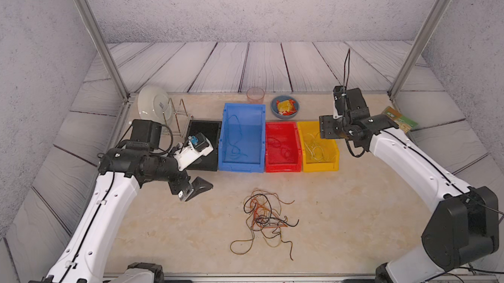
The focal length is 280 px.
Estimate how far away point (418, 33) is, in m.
1.04
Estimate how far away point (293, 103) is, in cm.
115.3
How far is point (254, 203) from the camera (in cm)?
89.0
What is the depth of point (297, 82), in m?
1.23
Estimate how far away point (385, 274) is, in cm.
65.7
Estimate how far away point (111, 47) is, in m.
1.09
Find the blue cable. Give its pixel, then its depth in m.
(240, 127), 1.109 m
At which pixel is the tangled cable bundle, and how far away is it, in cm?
(262, 208), 88.2 cm
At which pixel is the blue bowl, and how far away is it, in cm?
(280, 98), 116.2 cm
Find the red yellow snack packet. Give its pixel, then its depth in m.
(286, 107), 1.133 m
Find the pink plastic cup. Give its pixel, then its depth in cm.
(257, 96), 115.3 cm
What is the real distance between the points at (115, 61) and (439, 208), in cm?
113.7
